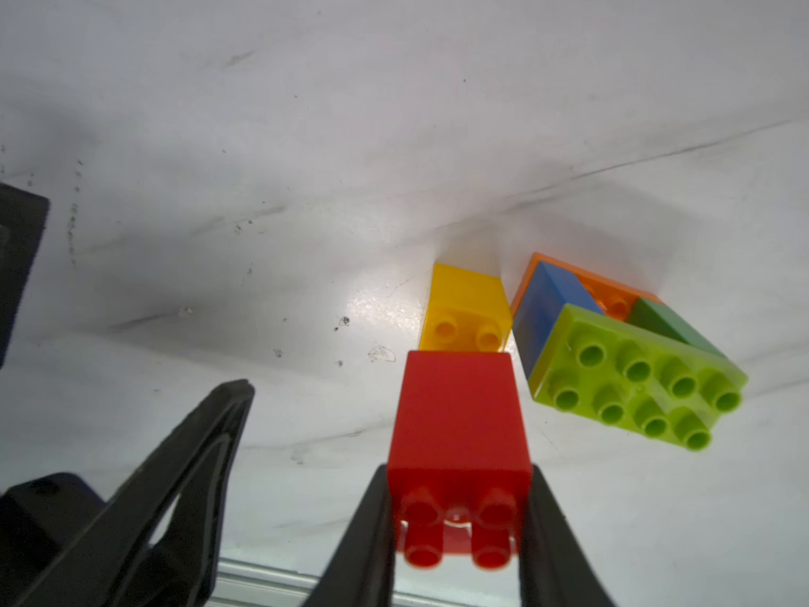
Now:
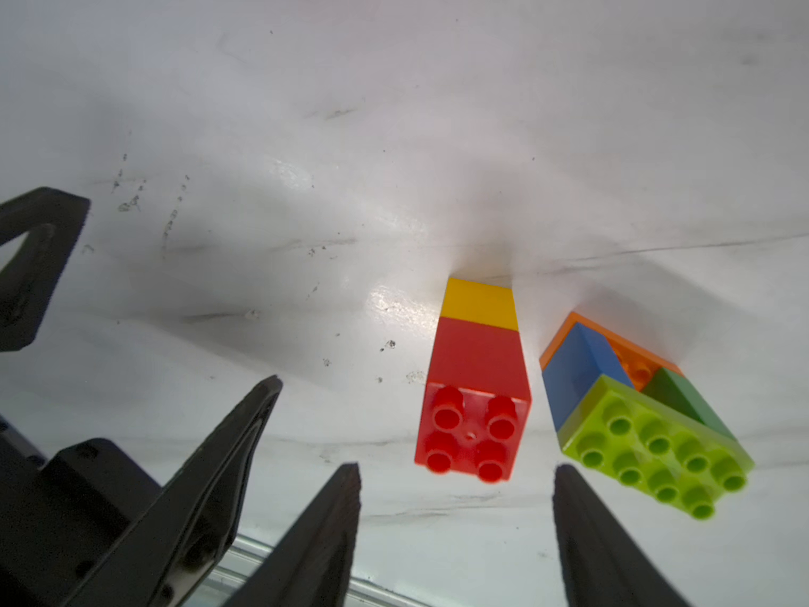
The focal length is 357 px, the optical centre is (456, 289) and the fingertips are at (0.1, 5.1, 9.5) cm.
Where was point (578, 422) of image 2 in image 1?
[547, 360]
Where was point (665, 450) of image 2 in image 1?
[646, 376]
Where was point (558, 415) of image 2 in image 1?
[528, 362]
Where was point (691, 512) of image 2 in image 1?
[685, 443]
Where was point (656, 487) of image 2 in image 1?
[642, 421]
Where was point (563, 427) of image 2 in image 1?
[533, 372]
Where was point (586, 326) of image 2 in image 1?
[551, 265]
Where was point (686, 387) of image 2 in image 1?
[667, 313]
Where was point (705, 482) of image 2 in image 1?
[696, 407]
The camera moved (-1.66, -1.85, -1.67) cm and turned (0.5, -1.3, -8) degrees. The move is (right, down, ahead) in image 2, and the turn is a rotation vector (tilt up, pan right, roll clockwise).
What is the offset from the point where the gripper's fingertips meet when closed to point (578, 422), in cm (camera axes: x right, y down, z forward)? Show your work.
Same point in image 1: (547, 360)
Lens distortion: small, but non-square pixels can throw off triangulation
Estimated depth ≈ 13.1 cm
Right of the camera ≈ 4.5 cm
Down from the camera ≈ 4.6 cm
From the fingertips = (right, down, depth) − fingertips = (4.5, 4.6, 13.1) − (0.1, 5.1, 9.5) = (4.4, -0.5, 3.6) cm
Is that point where the fingertips would close? no
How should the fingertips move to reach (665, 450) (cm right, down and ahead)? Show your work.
Same point in image 1: (646, 376)
Lens distortion: small, but non-square pixels can throw off triangulation
Estimated depth ≈ 12.5 cm
Right of the camera ≈ 7.3 cm
Down from the camera ≈ 5.3 cm
From the fingertips = (right, down, depth) − fingertips = (7.3, 5.3, 12.5) − (0.1, 5.1, 9.5) = (7.2, 0.2, 3.0) cm
Is that point where the fingertips would close? no
